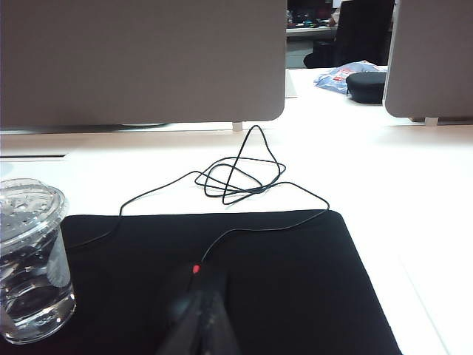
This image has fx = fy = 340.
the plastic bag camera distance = 105 cm
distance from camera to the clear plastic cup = 26 cm
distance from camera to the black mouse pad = 31 cm
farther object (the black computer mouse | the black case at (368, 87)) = the black case
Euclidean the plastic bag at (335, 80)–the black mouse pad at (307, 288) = 87 cm
